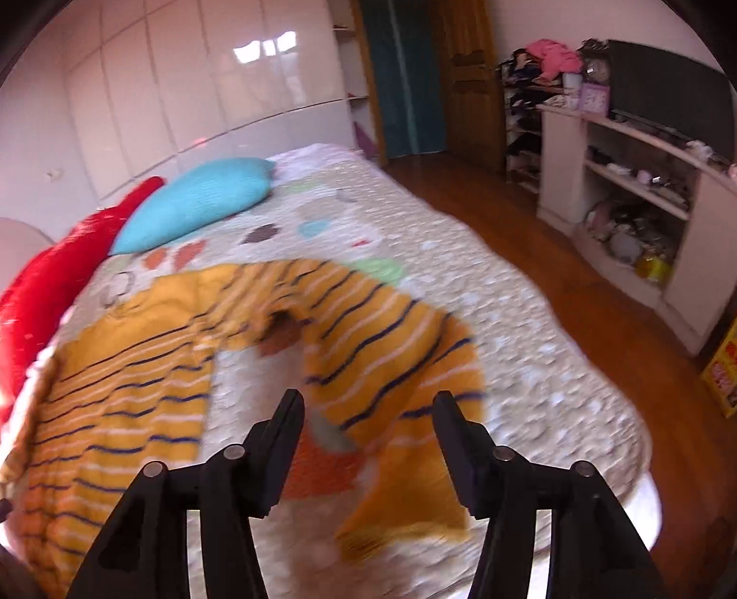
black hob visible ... No.
